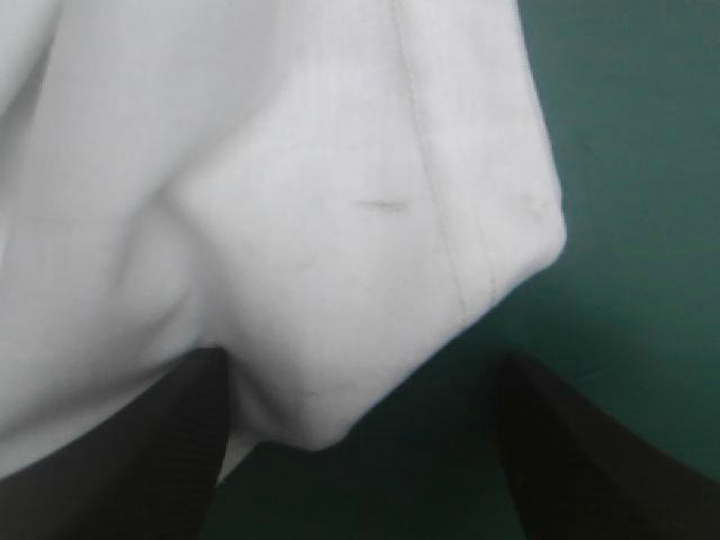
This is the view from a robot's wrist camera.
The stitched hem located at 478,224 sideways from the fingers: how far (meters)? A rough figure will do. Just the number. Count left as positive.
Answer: -0.02
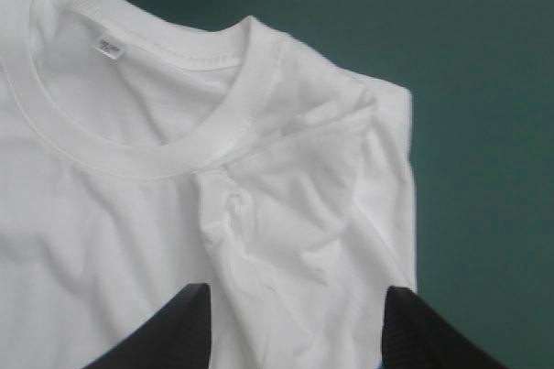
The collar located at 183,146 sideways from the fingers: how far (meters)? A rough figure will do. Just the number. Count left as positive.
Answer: 0.07
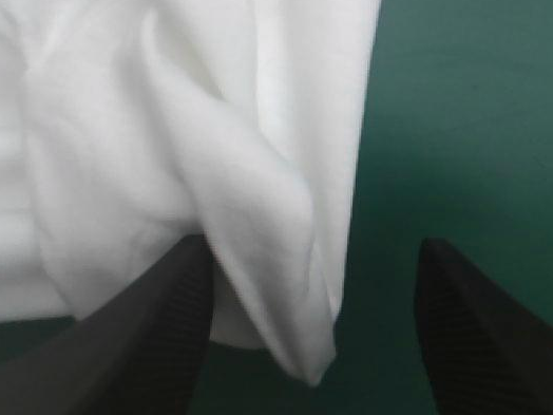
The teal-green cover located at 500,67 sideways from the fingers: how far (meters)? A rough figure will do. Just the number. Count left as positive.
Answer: -0.05
